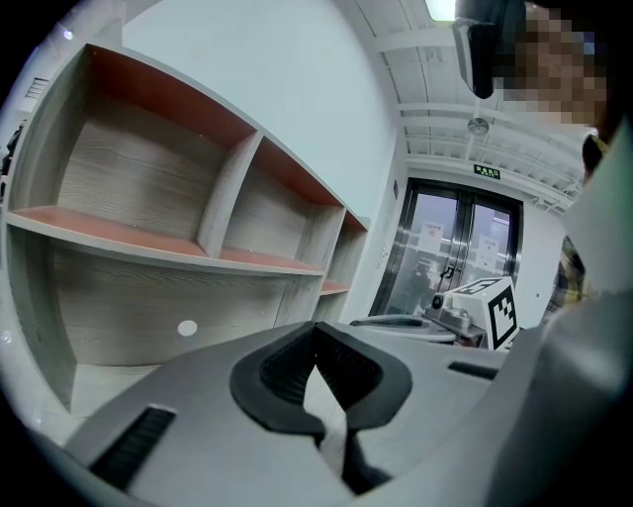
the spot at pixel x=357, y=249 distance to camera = 66 centimetres.
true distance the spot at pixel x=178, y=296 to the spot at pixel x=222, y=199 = 25 centimetres.
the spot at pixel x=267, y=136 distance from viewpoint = 20 centimetres.
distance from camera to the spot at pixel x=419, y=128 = 133 centimetres.
